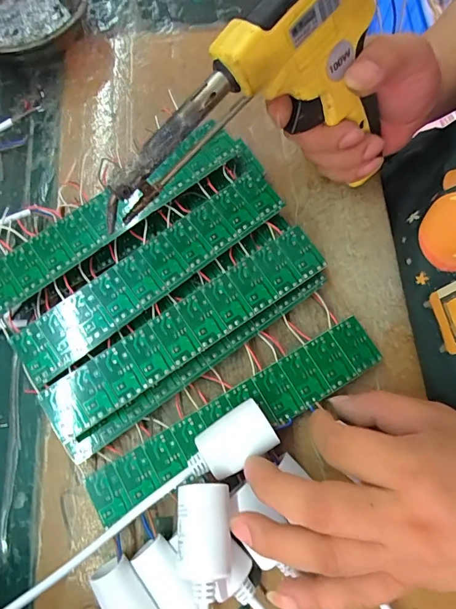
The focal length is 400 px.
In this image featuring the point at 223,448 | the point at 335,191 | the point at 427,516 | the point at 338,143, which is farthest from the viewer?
the point at 335,191

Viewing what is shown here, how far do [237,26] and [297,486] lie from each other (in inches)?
9.05

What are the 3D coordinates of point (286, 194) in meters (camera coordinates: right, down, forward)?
(0.047, -0.088, 0.319)

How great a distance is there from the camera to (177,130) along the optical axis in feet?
0.690

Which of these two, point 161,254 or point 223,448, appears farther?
point 161,254

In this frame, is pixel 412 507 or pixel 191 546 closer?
pixel 412 507

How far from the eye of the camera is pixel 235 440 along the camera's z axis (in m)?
0.232

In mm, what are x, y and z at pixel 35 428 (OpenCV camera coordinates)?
(-131, 85, 273)

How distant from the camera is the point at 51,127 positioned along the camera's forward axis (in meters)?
0.349

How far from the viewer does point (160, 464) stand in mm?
250

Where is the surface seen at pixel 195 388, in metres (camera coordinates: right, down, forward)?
(-0.023, 0.058, 0.275)

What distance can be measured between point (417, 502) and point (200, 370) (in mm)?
143

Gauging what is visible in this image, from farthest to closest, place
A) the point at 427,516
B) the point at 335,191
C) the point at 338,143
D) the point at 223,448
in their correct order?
the point at 335,191 > the point at 338,143 > the point at 223,448 > the point at 427,516

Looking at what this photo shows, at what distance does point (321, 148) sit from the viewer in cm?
26.7

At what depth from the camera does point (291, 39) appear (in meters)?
0.202

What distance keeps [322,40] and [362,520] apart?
0.243 metres

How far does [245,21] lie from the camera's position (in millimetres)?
196

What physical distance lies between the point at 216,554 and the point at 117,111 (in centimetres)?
33.9

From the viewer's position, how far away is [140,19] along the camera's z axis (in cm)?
37.8

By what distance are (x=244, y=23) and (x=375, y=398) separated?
0.708 feet

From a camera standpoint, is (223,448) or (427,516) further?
(223,448)

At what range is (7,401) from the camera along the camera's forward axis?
281 mm

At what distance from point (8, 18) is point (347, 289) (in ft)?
1.269
